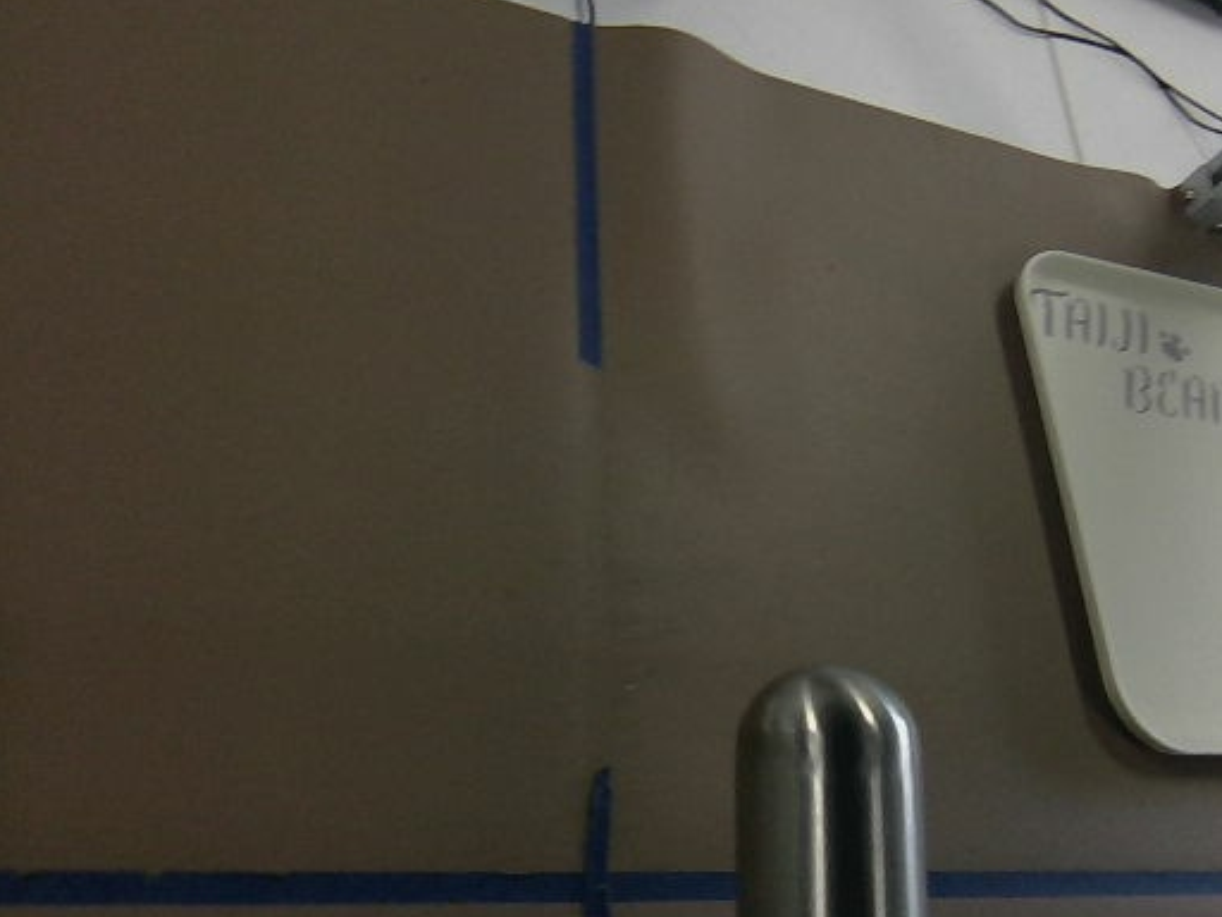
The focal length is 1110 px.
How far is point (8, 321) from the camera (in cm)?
36.5
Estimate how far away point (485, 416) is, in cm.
42.2
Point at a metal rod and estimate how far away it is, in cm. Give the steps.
Location: (831, 829)
Edge pixels: (741, 875), (924, 873)
Size in the image = sqrt((924 - 741)**2 + (875 - 873)**2) = 183 px
True size ~ 2.3 cm
Depth = focal length * true size / size in the image = 1110 * 2.3 / 183 = 14.0 cm
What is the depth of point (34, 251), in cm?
37.7
